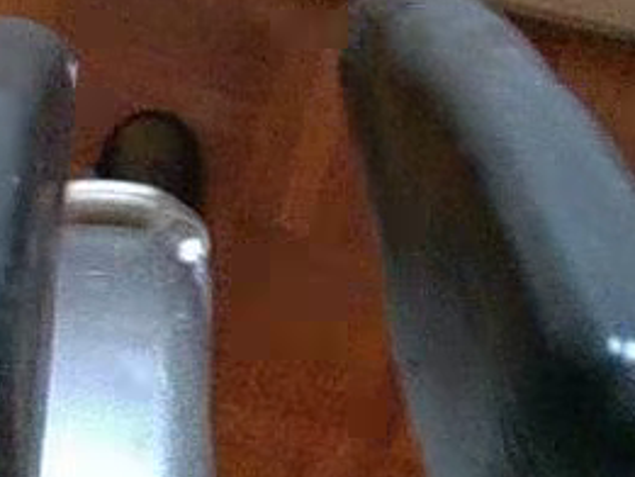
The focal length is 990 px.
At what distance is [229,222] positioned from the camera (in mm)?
671

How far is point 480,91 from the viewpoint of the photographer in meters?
0.073

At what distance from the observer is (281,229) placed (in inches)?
26.57

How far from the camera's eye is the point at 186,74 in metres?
0.649

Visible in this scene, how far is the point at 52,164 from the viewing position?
0.236 ft

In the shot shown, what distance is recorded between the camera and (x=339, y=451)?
707 millimetres

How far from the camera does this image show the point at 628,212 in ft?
0.217

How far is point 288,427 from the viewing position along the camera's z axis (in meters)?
0.702
